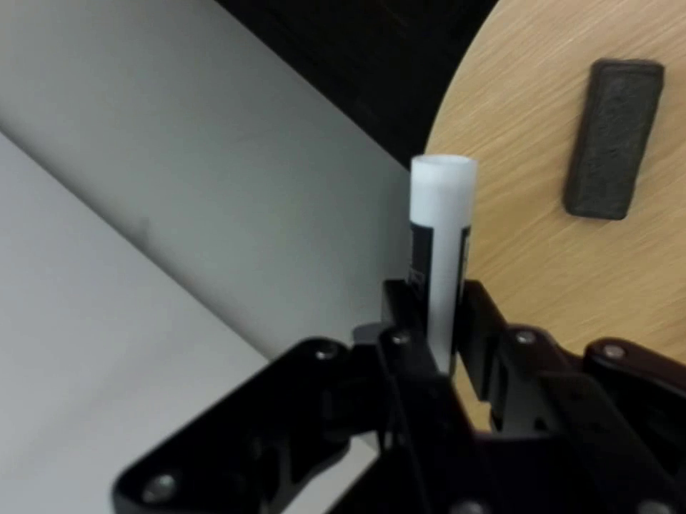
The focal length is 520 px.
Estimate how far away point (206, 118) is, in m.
0.776
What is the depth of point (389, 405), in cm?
10.7
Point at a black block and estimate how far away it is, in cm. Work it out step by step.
Position in the image: (614, 140)
Edge pixels: (595, 219), (630, 59)
Size in the image = √((630 − 595)² + (219 − 59)²) = 164 px
True size ≈ 12.9 cm
Distance = focal length × true size / size in the image = 520 × 12.9 / 164 = 40.9 cm
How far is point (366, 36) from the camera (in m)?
1.174
